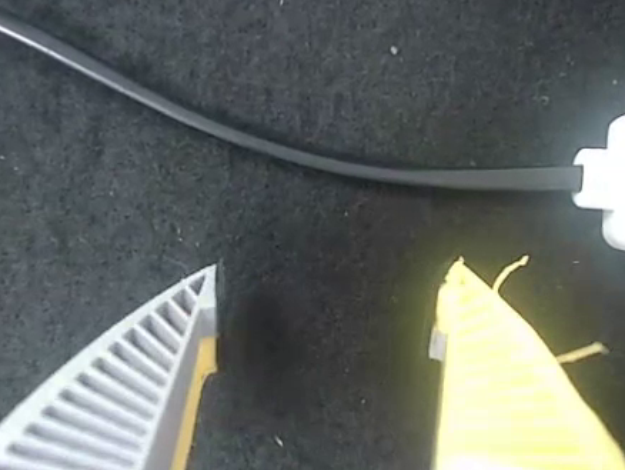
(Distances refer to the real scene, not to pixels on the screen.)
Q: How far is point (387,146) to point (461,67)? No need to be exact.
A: Approx. 22 mm.
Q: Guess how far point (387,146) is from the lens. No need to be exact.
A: Approx. 133 mm.
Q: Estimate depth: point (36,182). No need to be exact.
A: Approx. 130 mm.
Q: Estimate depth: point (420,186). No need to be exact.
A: Approx. 134 mm.
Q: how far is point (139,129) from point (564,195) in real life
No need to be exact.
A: Approx. 88 mm.
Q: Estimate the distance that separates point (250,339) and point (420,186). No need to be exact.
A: Approx. 47 mm.
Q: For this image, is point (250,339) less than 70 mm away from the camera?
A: Nope.
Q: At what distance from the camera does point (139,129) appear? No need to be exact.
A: Approx. 130 mm.
